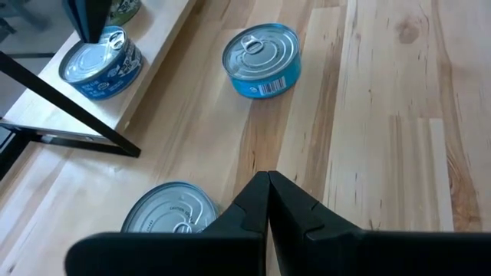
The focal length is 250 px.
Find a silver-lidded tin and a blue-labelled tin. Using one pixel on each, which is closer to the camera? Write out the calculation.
Silver-lidded tin: pixel (174, 209), depth ≈ 20.3 cm
Blue-labelled tin: pixel (261, 53), depth ≈ 26.5 cm
Depths: 20.3 < 26.5
Closer to the camera: silver-lidded tin
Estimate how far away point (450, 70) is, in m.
0.227
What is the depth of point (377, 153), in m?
0.209
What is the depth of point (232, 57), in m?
0.273
